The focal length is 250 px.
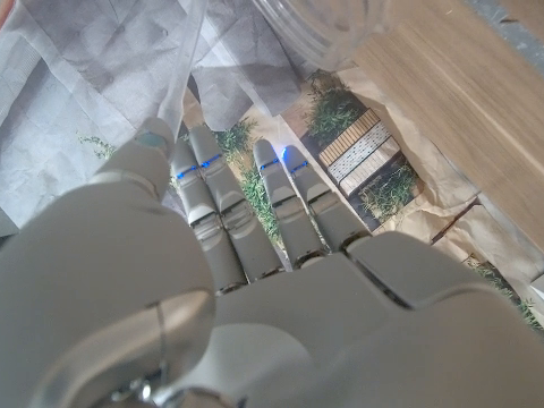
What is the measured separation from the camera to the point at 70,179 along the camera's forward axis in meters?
0.63

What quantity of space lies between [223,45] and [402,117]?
0.37 metres

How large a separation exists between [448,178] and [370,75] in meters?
0.22

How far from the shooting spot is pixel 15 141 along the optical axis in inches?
24.43

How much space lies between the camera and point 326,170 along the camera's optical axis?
0.47m

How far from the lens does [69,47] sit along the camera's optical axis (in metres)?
0.56

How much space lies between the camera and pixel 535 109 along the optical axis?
0.23m

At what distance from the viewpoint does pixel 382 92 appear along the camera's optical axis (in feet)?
1.51

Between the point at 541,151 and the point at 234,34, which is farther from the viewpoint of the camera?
the point at 234,34

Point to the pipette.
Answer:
(180,68)

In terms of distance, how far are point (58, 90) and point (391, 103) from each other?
2.367ft

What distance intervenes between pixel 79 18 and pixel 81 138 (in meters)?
0.24

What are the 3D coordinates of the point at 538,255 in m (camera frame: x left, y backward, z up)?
(-0.451, -0.441, -0.081)

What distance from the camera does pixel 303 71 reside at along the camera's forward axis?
1.574 ft

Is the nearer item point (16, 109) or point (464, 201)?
point (464, 201)

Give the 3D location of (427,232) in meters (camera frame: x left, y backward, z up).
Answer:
(-0.274, -0.453, -0.047)

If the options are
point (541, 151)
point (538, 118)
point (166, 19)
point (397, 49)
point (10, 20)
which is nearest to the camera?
point (538, 118)

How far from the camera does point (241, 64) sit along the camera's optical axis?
0.52 metres
